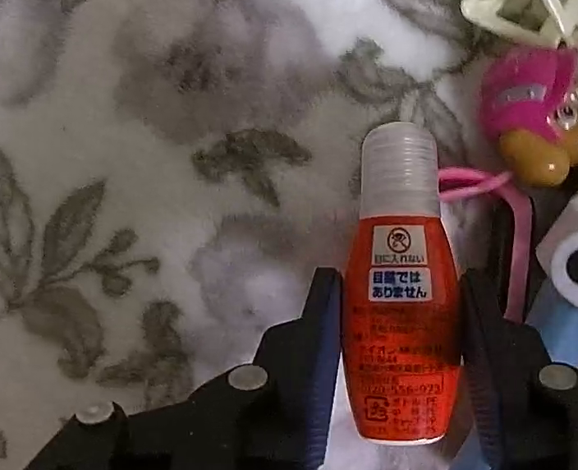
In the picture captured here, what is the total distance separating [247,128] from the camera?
0.503 ft

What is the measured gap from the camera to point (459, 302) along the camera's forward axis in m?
0.11

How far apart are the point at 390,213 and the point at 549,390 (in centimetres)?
5.5

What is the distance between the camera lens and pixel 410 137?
11.7 cm

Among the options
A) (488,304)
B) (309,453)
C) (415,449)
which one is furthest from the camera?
(415,449)

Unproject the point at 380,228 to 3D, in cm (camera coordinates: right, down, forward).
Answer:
(2.0, -0.1, 11.2)

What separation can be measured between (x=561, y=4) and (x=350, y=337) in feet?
0.39

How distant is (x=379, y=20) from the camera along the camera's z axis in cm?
15.6

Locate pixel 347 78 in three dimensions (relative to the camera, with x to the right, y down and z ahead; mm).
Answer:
(18, -49, 154)

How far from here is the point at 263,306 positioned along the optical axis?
149 millimetres

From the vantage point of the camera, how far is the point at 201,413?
76 millimetres

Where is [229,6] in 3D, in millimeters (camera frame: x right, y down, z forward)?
(-23, -75, 157)

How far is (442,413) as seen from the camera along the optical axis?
0.346 ft

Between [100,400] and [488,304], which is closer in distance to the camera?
[488,304]

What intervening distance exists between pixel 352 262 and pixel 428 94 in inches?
2.77

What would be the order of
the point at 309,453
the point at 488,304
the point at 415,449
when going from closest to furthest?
the point at 309,453 → the point at 488,304 → the point at 415,449

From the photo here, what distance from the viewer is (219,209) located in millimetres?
152

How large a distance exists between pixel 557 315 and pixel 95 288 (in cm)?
13.3

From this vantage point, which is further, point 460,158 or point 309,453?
point 460,158

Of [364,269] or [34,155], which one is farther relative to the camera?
[34,155]

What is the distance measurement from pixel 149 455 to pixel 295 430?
24mm

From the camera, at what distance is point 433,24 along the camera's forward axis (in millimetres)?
155

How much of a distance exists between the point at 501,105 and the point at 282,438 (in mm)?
106
